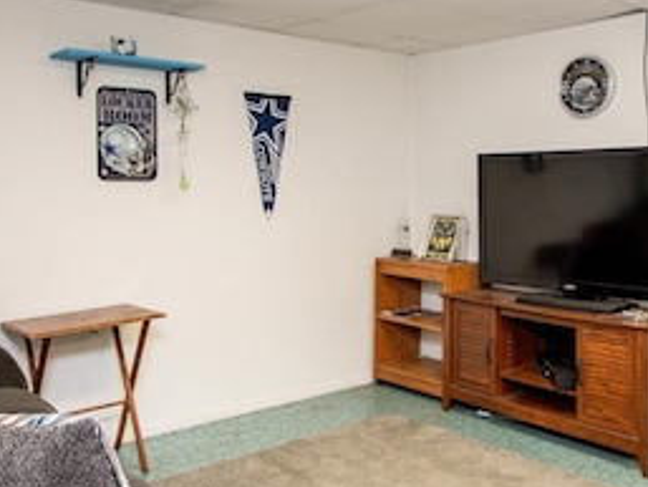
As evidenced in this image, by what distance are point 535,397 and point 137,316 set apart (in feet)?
6.97

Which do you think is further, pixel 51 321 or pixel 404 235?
pixel 404 235

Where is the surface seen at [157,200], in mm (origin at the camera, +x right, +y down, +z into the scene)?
(-865, -242, 4172)

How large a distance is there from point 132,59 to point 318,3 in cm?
96

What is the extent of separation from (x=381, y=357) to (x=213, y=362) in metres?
1.19

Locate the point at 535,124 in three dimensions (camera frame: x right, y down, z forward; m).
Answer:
(1.28, -0.72, 4.36)

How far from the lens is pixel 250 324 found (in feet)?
15.0

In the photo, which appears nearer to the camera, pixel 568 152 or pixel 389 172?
pixel 568 152

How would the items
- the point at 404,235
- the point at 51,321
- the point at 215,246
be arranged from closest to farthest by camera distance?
the point at 51,321, the point at 215,246, the point at 404,235

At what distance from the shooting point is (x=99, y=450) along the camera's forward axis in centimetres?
123

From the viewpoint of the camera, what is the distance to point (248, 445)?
3.98m

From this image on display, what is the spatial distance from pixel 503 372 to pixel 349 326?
125cm

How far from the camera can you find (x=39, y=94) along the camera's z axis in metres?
3.79

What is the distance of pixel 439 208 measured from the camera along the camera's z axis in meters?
5.02

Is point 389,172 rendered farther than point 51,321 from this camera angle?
Yes

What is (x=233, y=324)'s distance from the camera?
4.50 m

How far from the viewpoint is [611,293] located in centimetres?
376

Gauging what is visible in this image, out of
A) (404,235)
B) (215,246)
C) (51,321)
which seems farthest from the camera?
(404,235)

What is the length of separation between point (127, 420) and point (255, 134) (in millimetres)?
1690

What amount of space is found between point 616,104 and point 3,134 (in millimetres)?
3096

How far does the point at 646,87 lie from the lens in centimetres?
376

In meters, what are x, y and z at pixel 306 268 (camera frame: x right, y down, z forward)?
(-0.09, 0.15, 4.79)

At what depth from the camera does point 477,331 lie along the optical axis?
4.20 m
